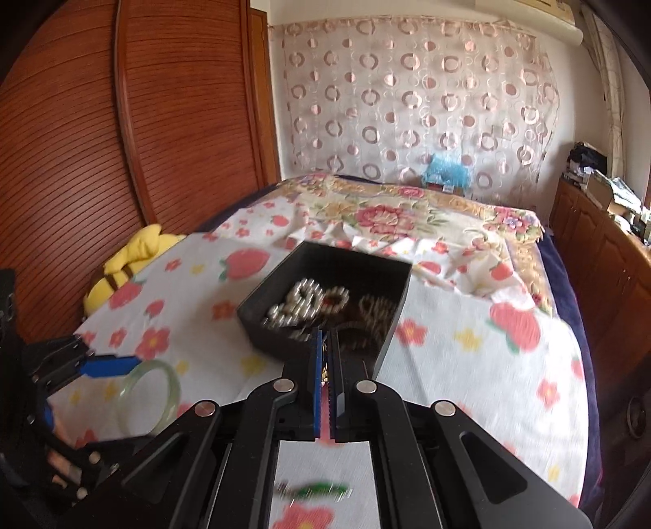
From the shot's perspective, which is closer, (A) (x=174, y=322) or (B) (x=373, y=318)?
(B) (x=373, y=318)

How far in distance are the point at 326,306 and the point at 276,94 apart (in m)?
2.317

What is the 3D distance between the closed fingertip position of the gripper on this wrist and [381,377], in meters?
0.110

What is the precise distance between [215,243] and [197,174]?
0.725m

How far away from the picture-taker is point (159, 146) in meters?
0.704

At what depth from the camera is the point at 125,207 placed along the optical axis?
0.683 meters

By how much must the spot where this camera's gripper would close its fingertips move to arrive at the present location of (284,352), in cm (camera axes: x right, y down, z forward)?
(-3.6, 3.1, 7.9)

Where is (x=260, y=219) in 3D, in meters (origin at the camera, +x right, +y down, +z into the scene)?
(-0.259, -0.223, 0.975)

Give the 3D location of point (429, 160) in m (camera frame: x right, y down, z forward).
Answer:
(0.830, -0.903, 1.712)

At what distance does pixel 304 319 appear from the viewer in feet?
0.808

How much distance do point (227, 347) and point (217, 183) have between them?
1.032 meters

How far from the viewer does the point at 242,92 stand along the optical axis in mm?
973

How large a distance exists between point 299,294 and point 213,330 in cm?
10.9

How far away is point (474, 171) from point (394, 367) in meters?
1.951

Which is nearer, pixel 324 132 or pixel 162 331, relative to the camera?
pixel 162 331

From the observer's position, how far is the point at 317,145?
2.004 meters

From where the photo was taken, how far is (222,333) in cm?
25.9

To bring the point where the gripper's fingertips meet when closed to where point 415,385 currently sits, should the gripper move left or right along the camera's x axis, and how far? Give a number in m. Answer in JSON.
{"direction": "right", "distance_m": 0.080}

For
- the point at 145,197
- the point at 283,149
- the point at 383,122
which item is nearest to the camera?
the point at 145,197

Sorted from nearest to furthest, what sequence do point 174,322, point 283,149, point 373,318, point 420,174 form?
point 373,318 → point 174,322 → point 420,174 → point 283,149

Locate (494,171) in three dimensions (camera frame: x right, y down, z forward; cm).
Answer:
(129.3, -78.1, 147.1)

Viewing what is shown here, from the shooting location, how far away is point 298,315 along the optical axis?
247 millimetres

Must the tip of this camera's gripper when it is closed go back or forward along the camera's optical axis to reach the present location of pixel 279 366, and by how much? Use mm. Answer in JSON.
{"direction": "forward", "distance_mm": 97}

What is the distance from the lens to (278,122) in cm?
198.7

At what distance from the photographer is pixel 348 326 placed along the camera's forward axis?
240 mm

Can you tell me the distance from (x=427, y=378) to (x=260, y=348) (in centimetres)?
16.1

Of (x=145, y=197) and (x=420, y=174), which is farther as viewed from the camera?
(x=420, y=174)
